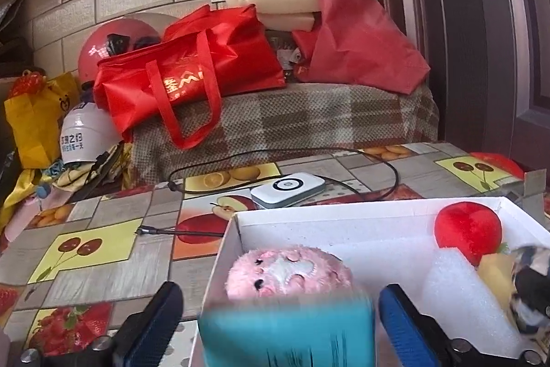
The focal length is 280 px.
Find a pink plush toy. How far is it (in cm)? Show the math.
Pixel: (289, 276)
Endpoints: (227, 276), (346, 266)
Size in pixels = √((346 - 227)² + (276 - 266)²) = 119 px
True size ≈ 6.6 cm
Depth = focal length · true size / size in pixels = 280 · 6.6 / 119 = 15.5 cm
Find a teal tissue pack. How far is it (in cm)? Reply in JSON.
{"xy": [289, 356], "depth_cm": 9.7}
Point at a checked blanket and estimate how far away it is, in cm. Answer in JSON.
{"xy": [285, 117], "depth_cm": 57.0}
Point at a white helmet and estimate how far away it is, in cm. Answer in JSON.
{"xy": [83, 136], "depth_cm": 55.2}
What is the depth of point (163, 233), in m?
0.32
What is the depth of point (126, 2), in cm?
60.2
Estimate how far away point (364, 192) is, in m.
0.38
